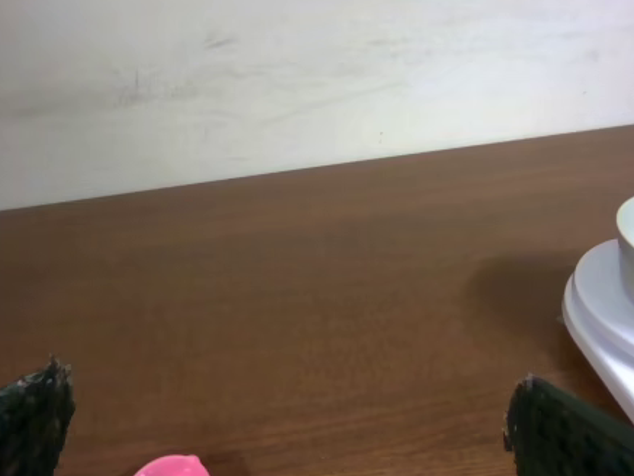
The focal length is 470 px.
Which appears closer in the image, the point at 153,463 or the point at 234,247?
the point at 153,463

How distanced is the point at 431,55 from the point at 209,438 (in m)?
0.491

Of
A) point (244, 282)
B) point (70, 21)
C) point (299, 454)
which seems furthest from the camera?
point (70, 21)

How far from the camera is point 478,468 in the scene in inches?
10.11

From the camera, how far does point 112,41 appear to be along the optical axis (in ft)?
1.739

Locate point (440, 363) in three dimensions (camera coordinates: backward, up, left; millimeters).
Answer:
(-321, -84, -82)

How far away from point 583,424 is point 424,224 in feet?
1.334

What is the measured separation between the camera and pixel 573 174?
21.01 inches

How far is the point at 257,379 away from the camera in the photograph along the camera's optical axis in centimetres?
32.3

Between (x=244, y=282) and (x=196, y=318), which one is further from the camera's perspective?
(x=244, y=282)

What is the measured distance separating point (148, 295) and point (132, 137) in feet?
0.852

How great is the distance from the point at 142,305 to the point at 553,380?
1.046 ft

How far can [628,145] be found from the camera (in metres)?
0.587

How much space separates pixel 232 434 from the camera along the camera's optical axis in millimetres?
287

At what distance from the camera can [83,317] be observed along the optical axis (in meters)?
0.399

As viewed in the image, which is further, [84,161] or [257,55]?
[84,161]

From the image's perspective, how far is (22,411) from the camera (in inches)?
3.02

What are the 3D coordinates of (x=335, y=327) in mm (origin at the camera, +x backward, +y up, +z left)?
(-361, -68, -14)

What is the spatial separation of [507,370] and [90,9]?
0.548m

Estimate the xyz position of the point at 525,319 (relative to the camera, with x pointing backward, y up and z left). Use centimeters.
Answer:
(-34.9, -6.0, -15.2)

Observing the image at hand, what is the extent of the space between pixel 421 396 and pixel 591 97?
511mm

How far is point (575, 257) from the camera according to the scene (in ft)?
1.333

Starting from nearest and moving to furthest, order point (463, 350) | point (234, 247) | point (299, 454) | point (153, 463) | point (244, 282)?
point (153, 463) < point (299, 454) < point (463, 350) < point (244, 282) < point (234, 247)
